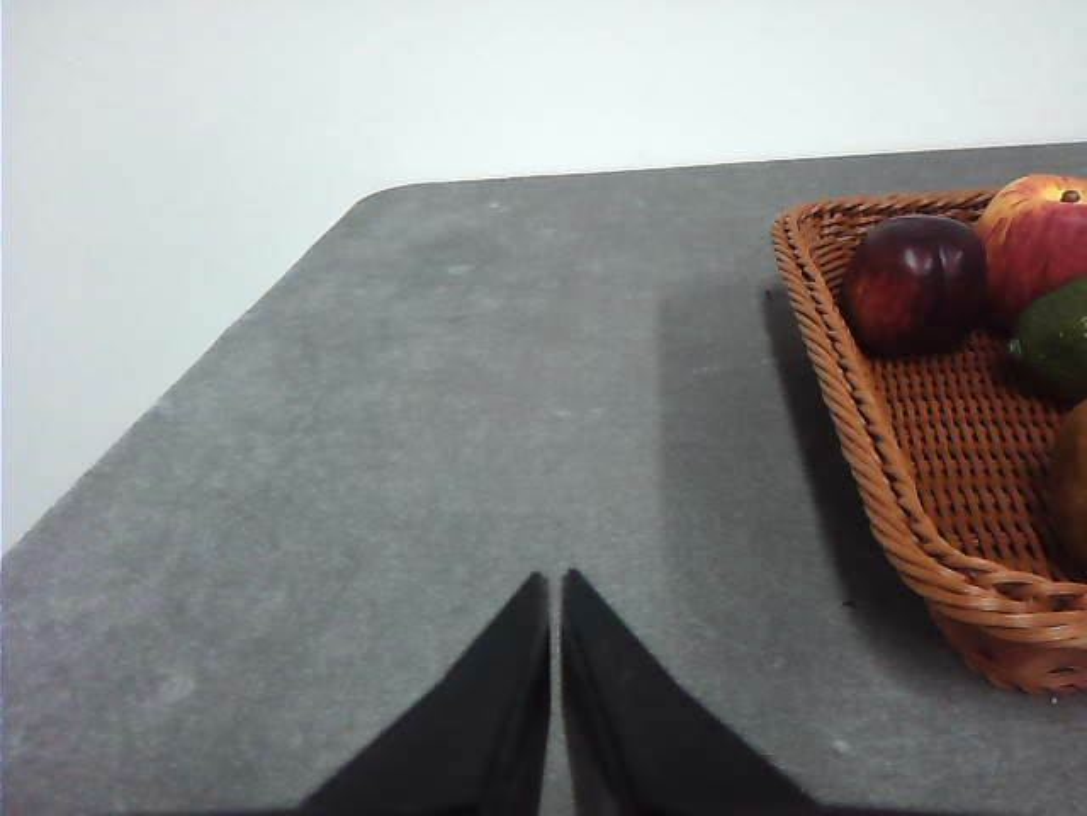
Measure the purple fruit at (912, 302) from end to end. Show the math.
Real span ≈ 6.4 cm
Opposite edges: (912, 215), (912, 356)
Span in pixels = 356 - 215 = 141 px
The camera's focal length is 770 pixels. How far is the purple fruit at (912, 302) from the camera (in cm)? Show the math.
Distance = focal length × real span / span in pixels = 770 × 6.4 / 141 = 35.0 cm
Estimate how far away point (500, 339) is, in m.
0.454
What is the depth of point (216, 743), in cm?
24.0
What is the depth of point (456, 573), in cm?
29.3
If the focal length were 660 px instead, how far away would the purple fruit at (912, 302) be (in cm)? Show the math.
Distance = focal length × real span / span in pixels = 660 × 6.4 / 141 = 30.0 cm
